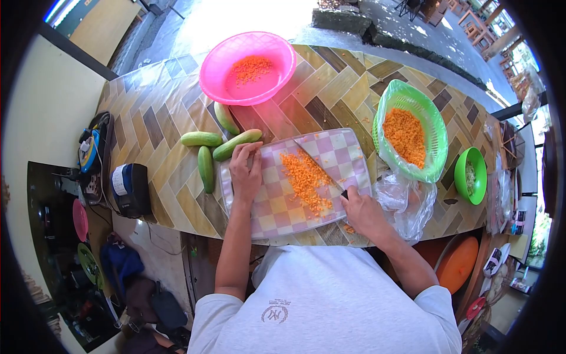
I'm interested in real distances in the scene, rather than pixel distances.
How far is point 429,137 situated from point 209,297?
0.668 meters

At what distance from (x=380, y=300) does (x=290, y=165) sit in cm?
34.1

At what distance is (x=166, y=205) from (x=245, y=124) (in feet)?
1.071

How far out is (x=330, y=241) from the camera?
0.421 m

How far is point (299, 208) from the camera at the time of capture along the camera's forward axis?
421 mm

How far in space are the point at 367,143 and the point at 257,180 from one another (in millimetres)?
301

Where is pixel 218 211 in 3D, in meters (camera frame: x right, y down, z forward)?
(-0.160, 0.099, 0.438)

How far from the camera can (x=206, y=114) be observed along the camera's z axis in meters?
0.468

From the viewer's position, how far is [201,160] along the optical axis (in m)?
0.418

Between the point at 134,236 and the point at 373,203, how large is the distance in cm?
98.5

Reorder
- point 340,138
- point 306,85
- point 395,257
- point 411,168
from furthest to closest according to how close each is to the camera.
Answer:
point 306,85, point 340,138, point 411,168, point 395,257

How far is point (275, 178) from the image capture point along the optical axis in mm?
429

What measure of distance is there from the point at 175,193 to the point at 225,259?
0.235 m

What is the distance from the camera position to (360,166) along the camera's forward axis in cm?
42.0

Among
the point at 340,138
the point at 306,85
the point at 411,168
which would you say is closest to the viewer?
the point at 411,168

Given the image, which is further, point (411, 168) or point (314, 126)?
point (314, 126)

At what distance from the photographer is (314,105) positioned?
457mm

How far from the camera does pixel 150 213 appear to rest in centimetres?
44.3

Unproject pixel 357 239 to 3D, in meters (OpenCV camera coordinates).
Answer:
(0.198, 0.175, 0.419)

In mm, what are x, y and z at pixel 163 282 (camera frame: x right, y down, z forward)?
(-562, 525, 608)

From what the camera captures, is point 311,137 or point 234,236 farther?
point 311,137

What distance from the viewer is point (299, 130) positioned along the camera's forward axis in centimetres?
45.2
